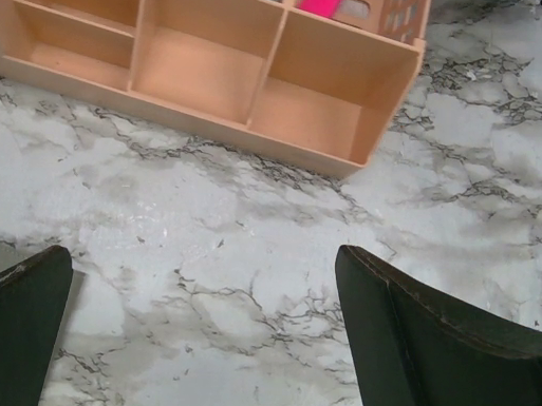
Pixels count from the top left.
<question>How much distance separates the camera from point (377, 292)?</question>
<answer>115 mm</answer>
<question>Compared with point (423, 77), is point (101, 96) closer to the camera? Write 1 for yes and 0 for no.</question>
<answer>1</answer>
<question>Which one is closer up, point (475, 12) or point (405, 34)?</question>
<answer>point (405, 34)</answer>
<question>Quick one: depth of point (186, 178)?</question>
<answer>323 mm</answer>
